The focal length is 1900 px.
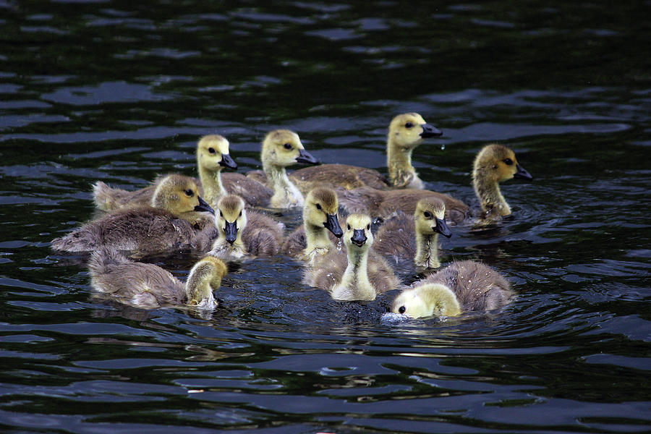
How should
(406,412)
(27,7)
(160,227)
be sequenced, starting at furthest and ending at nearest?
(27,7), (160,227), (406,412)

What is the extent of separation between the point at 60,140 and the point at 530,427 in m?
14.5

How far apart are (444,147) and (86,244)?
29.8ft

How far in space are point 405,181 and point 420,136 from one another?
0.58m

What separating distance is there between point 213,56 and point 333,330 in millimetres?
16632

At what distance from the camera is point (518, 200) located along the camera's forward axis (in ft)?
73.2

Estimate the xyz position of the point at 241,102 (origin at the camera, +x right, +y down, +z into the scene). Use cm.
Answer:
(-121, -164, 2717)

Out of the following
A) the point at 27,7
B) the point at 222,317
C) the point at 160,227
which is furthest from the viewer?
the point at 27,7

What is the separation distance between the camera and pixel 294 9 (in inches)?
1336

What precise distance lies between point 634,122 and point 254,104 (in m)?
5.36

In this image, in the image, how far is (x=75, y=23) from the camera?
105ft

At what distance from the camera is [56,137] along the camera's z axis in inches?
969

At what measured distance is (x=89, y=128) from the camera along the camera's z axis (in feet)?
82.7

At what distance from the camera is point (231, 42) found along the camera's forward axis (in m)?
31.1

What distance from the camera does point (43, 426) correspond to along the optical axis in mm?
10867

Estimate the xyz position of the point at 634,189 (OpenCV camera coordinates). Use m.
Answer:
(3.47, -0.31, 21.36)

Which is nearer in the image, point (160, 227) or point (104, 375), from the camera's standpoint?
point (104, 375)

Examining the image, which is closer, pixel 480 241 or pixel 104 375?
pixel 104 375

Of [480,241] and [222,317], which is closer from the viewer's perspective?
[222,317]

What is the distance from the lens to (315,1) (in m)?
34.8

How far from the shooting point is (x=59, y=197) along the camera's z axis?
2111 cm

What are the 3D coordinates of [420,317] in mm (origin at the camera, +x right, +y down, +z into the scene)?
(715, 759, 14273)

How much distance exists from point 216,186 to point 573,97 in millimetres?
8218
